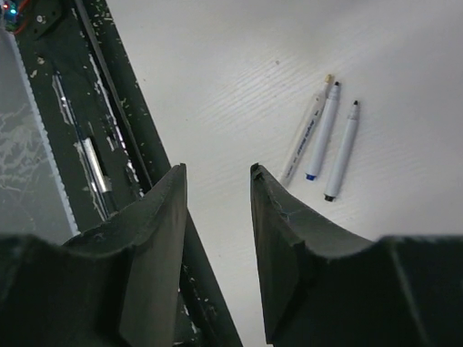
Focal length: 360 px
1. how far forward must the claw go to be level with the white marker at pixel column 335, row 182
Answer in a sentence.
Only counting the approach direction, the white marker at pixel column 335, row 182 is forward of the fingertip plane by 70mm.
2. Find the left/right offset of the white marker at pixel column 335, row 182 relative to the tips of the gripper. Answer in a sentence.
The side-to-side move that centers the gripper on the white marker at pixel column 335, row 182 is 95mm to the right.
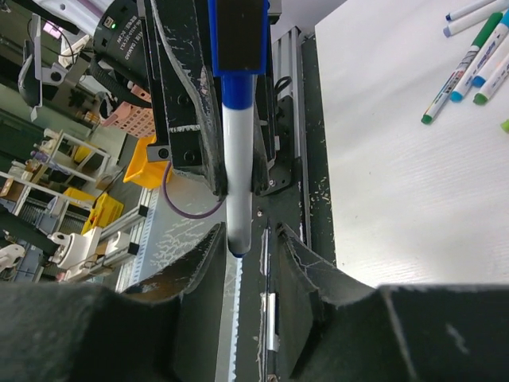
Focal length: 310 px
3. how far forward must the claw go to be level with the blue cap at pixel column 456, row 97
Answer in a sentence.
Only counting the approach direction, the blue cap at pixel column 456, row 97 is forward of the fingertip plane by 215mm.
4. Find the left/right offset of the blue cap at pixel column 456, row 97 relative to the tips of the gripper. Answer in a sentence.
The side-to-side move that centers the gripper on the blue cap at pixel column 456, row 97 is 228mm to the right.
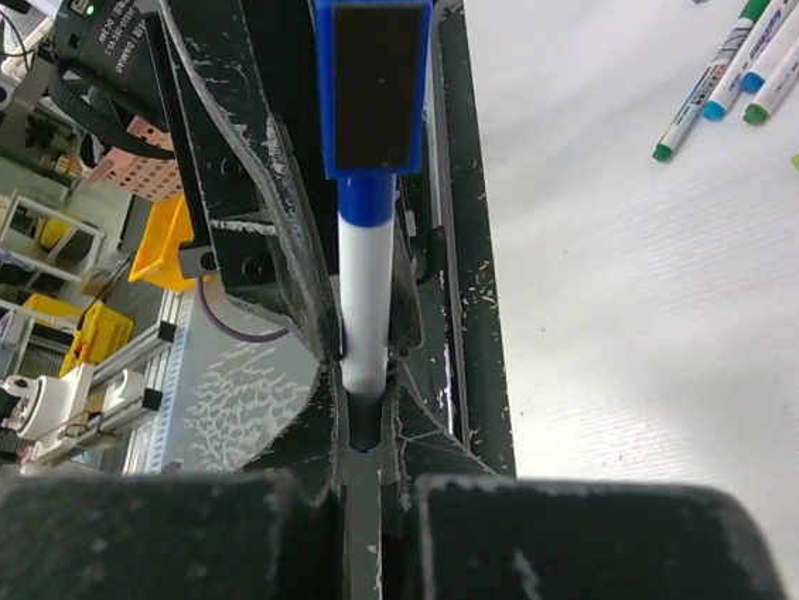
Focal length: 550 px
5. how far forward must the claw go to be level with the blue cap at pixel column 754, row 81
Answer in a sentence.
Only counting the approach direction, the blue cap at pixel column 754, row 81 is forward of the fingertip plane by 230mm.
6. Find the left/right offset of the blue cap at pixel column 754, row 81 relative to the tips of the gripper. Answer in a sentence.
The side-to-side move that centers the gripper on the blue cap at pixel column 754, row 81 is 231mm to the right.
